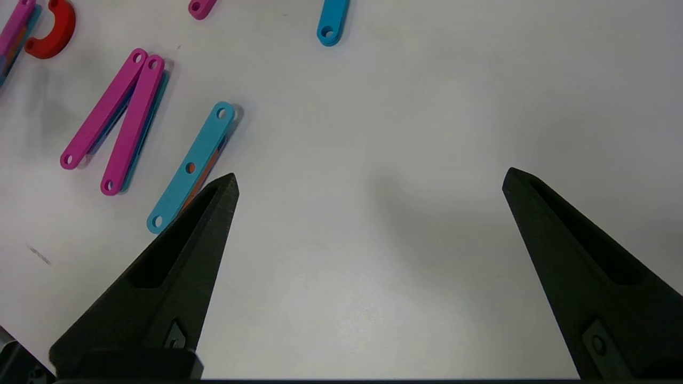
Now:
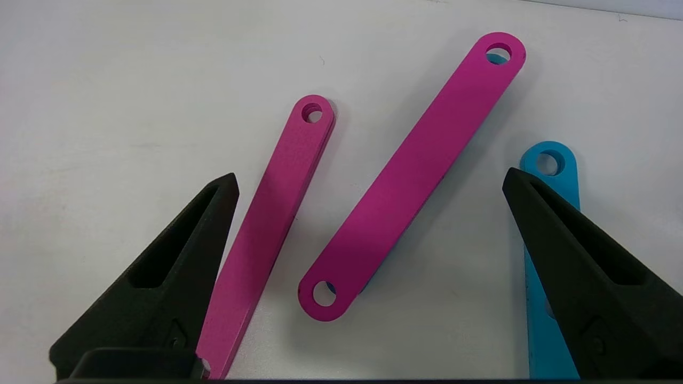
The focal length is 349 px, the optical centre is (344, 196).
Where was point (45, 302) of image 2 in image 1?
out of view
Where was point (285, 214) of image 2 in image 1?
out of view
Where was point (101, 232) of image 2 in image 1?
out of view
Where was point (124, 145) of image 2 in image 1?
out of view
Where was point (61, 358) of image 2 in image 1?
on the gripper
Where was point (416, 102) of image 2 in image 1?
out of view
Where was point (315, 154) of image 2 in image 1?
out of view
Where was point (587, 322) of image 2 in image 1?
on the gripper
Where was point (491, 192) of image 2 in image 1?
out of view
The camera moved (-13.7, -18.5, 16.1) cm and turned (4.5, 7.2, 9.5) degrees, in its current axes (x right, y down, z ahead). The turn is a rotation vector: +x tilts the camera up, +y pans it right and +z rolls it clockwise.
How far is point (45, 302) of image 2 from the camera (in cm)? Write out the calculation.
In image 1: out of view, so can't triangulate
Depth ≈ 16.0 cm
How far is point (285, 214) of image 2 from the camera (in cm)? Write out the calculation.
In image 1: out of view, so can't triangulate
Depth ≈ 14.0 cm
